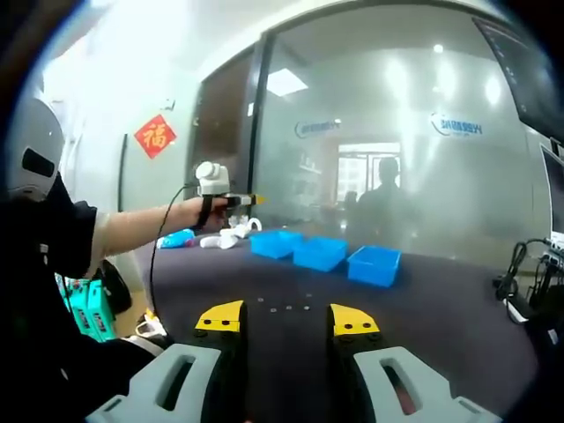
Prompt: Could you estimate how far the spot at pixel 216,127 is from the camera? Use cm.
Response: About 136.8 cm

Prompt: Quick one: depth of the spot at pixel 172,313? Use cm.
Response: About 22.4 cm

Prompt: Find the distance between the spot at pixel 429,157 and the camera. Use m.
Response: About 0.539 m

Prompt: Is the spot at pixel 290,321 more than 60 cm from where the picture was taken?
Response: Nope

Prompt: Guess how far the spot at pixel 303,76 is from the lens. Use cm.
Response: About 81.3 cm

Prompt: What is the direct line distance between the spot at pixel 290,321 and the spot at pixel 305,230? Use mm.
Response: About 651 mm

